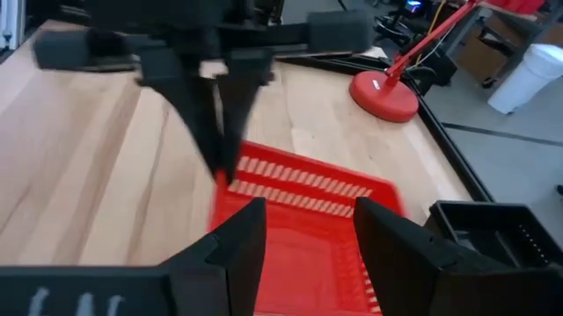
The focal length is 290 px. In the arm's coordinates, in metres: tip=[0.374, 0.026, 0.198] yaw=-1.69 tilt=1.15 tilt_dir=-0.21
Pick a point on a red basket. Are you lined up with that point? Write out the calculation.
Red basket: at (315, 283)
Going straight down, the gripper lands: below the picture
Gap right in the picture ~ 0.060 m
Gap up in the picture ~ 0.045 m
Picture right, in the arm's axes = (cos(yaw), sin(yaw)) = (cos(-1.69), sin(-1.69)) = (-0.119, -0.993)
Picture up, in the arm's axes = (-sin(yaw), cos(yaw)) = (0.993, -0.119)
Move = gap right * picture right + gap up * picture up = 0.060 * (-0.119, -0.993) + 0.045 * (0.993, -0.119) = (0.038, -0.065) m
Goal = tip + move = (0.374, 0.026) + (0.038, -0.065) = (0.412, -0.039) m
Length of the move = sqrt(0.038**2 + (-0.065)**2) = 0.075 m
Lined up (within 0.02 m)? 0.075 >= 0.02, so no
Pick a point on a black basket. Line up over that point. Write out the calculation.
Black basket: at (495, 228)
Going straight down, the gripper lands: below the picture
Gap right in the picture ~ 0.341 m
Gap up in the picture ~ 0.152 m
Picture right, in the arm's axes = (cos(yaw), sin(yaw)) = (cos(-1.69), sin(-1.69)) = (-0.119, -0.993)
Picture up, in the arm's axes = (-sin(yaw), cos(yaw)) = (0.993, -0.119)
Move = gap right * picture right + gap up * picture up = 0.341 * (-0.119, -0.993) + 0.152 * (0.993, -0.119) = (0.110, -0.357) m
Goal = tip + move = (0.374, 0.026) + (0.110, -0.357) = (0.484, -0.331) m
Length of the move = sqrt(0.110**2 + (-0.357)**2) = 0.374 m
Lined up before moving (within 0.02 m)? 0.374 >= 0.02, so no
